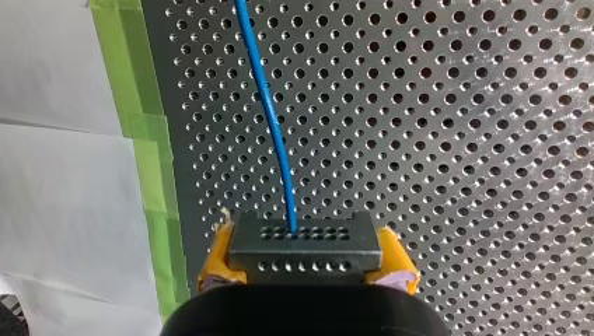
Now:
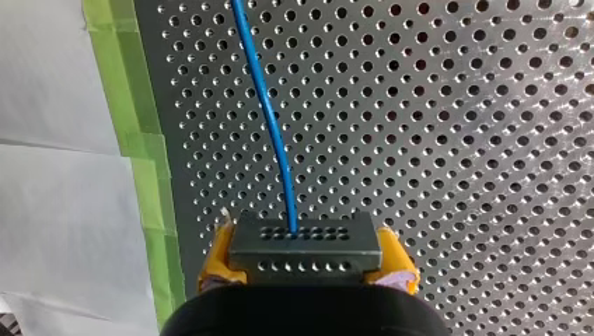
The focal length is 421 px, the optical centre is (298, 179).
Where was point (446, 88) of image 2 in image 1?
[453, 70]
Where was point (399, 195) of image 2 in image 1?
[404, 179]
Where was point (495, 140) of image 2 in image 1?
[502, 124]
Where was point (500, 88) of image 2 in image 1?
[509, 71]
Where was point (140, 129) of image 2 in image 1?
[143, 110]
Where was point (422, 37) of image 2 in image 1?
[430, 16]
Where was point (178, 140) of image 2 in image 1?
[181, 122]
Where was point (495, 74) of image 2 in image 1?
[503, 56]
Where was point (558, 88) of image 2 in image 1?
[568, 71]
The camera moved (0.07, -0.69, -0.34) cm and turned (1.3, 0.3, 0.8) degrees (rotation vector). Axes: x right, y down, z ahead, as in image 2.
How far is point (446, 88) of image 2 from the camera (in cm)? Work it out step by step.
Same point in image 1: (453, 70)
Lens distortion: small
Corrected for the turn = (453, 70) rotated by (-1.3, -0.3, -0.8) degrees = (448, 78)
Shift in y = 78 - 88 = -10 px
Pixels from centre = 78 - 179 = -101 px
Depth = (focal length × move down - pixels from centre × move ahead) / shift = (421 × (-0.69) - (-101) × (-0.34)) / (-10) = (-290.49 - 34.34) / (-10) = -324.83 / (-10) = 32.5 cm
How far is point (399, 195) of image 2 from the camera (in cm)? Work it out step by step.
Same point in image 1: (404, 179)
Lens distortion: small
Corrected for the turn = (404, 179) rotated by (-1.3, -0.3, -0.8) degrees = (402, 187)
Shift in y = 187 - 195 = -8 px, too small to triangulate
Estimated depth ≈ 37.8 cm
